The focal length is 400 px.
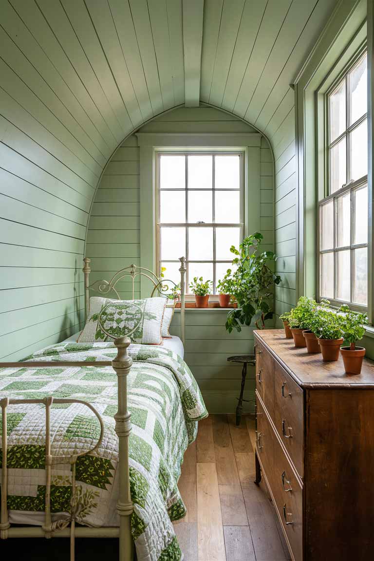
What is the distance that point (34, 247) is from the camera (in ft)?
8.30

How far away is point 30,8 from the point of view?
5.23 ft

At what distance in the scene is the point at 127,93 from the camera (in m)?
2.92

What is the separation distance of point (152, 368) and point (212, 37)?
205 cm

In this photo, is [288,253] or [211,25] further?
[288,253]

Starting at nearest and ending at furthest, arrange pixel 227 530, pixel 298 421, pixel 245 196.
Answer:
pixel 298 421 → pixel 227 530 → pixel 245 196

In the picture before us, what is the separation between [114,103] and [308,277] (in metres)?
1.83

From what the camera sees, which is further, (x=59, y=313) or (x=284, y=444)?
(x=59, y=313)

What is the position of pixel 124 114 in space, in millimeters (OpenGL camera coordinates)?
(-496, 1316, -3197)

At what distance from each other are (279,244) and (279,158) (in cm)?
71

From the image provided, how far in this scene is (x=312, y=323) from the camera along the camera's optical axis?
5.50 ft

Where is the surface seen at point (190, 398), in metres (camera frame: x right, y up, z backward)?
(0.02, -0.70, -2.40)

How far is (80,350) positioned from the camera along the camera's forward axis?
2.48m

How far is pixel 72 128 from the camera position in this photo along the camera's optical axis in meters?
2.55

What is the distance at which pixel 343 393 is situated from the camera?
4.12 feet

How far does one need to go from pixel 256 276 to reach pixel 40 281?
1707 mm

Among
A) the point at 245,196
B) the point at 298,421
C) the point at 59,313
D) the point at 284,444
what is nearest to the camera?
the point at 298,421

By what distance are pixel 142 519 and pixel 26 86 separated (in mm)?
1841

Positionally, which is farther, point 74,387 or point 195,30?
point 195,30

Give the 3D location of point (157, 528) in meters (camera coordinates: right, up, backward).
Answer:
(-0.09, -0.72, -1.17)

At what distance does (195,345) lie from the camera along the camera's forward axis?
3.61 meters

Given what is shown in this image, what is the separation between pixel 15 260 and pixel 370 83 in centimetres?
196

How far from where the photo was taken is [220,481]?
2.45 meters
